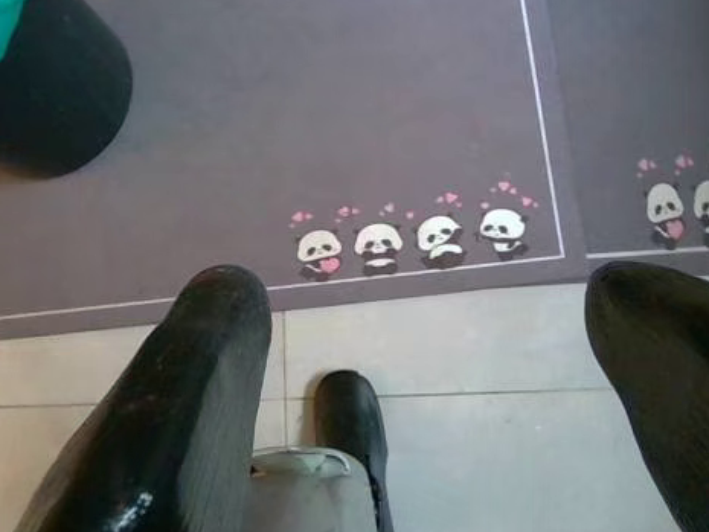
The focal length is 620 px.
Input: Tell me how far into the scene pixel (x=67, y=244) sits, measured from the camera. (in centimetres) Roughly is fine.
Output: 71 centimetres
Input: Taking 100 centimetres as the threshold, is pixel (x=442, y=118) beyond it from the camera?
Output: nope
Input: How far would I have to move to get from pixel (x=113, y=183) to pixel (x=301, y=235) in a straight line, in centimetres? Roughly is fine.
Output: 23 centimetres
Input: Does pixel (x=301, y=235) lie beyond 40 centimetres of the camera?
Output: yep
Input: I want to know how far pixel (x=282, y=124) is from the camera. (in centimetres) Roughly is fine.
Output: 70 centimetres
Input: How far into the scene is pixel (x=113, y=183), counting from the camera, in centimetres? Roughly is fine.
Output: 71 centimetres
